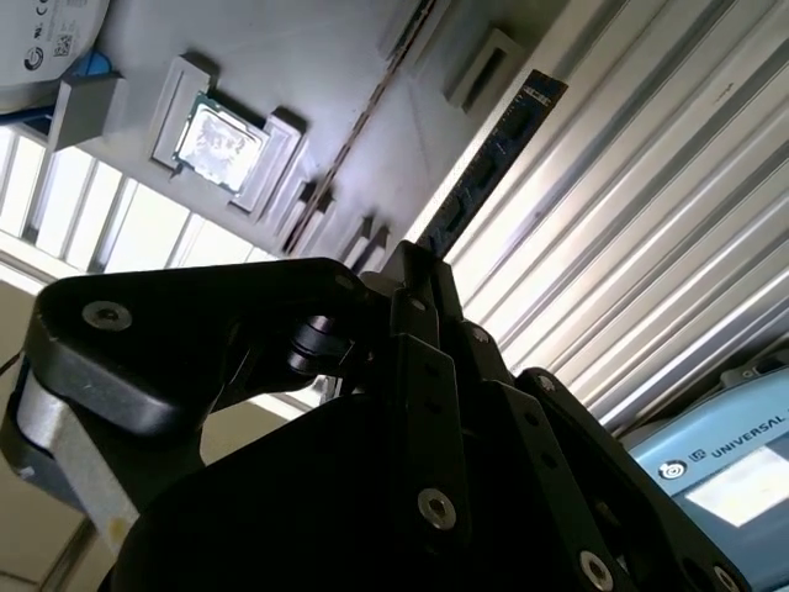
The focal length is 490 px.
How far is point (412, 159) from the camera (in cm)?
24.9
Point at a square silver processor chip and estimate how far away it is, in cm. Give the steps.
Pixel: (220, 147)
Edge pixels: (185, 126), (254, 165)
Span in the image = √((254 - 185)² + (165 - 126)²) = 79 px
Physical span ≈ 3.6 cm
Depth = focal length × physical span / span in the image = 490 × 3.6 / 79 = 22.3 cm
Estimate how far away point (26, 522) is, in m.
1.610
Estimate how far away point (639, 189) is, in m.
0.259
